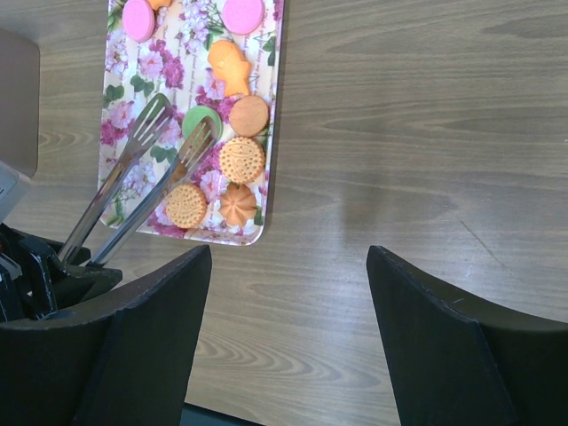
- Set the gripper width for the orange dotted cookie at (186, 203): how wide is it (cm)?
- Approximately 4.7 cm.
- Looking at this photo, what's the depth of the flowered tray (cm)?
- Approximately 38.2 cm.
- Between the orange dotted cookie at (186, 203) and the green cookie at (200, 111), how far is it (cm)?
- Approximately 9.9 cm.
